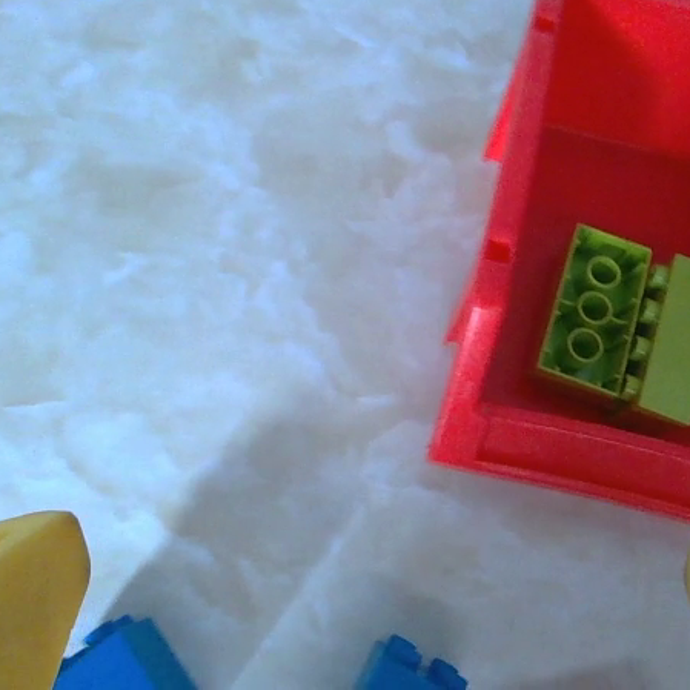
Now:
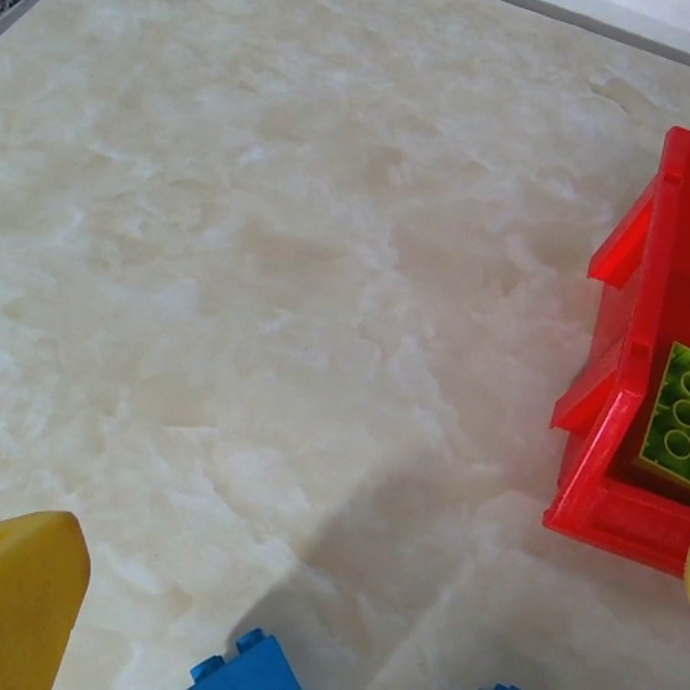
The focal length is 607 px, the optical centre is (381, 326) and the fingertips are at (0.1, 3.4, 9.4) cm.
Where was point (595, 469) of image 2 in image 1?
[467, 396]
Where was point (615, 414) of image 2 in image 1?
[474, 333]
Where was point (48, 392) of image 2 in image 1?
out of view
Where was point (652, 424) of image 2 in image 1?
[553, 327]
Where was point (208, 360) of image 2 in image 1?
[48, 325]
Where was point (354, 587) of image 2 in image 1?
[232, 552]
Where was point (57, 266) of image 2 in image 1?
out of view
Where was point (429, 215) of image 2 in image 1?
[294, 114]
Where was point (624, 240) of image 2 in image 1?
[508, 110]
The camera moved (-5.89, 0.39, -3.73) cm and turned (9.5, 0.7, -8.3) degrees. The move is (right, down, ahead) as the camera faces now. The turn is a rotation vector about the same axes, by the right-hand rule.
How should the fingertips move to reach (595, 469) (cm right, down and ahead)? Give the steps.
Match in image 1: (467, 396)
Lens distortion: small
Corrected for the turn = (467, 396) rotated by (-9.5, -0.7, 8.3) degrees = (444, 512)
Disparity in x = 444 - 595 = -151 px
Pixels from centre = 444 - 381 = 63 px
Depth = (focal length · move right - pixels from centre · move ahead) / disparity = (607 · (-5.89) - 63 · (-3.73)) / (-151) = (-3575.23 - (-234.99)) / (-151) = -3340.24 / (-151) = 22.1 cm
Right of the camera = (x - centre x) · depth / focal length = (595 - 381) · 22.1 / 607 = 7.8 cm
Down from the camera = (y - centre y) · depth / focal length = (469 - 326) · 22.1 / 607 = 5.2 cm
Offset = (right, down, depth) - fingertips = (7.8, 5.2, 22.1) - (0.1, 3.4, 9.4) = (7.7, 1.8, 12.7) cm
If I closed now, would that point be between the fingertips? no
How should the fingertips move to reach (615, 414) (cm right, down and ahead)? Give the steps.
Match in image 1: (474, 333)
Lens distortion: small
Corrected for the turn = (474, 333) rotated by (-9.5, -0.7, 8.3) degrees = (459, 447)
Disparity in x = 459 - 615 = -156 px
Pixels from centre = 459 - 381 = 78 px
Depth = (focal length · move right - pixels from centre · move ahead) / disparity = (607 · (-5.89) - 78 · (-3.73)) / (-156) = (-3575.23 - (-290.94)) / (-156) = -3284.29 / (-156) = 21.1 cm
Right of the camera = (x - centre x) · depth / focal length = (615 - 381) · 21.1 / 607 = 8.1 cm
Down from the camera = (y - centre y) · depth / focal length = (414 - 326) · 21.1 / 607 = 3.1 cm
Offset = (right, down, depth) - fingertips = (8.1, 3.1, 21.1) - (0.1, 3.4, 9.4) = (8.0, -0.3, 11.7) cm
If I closed now, would that point be between the fingertips? no
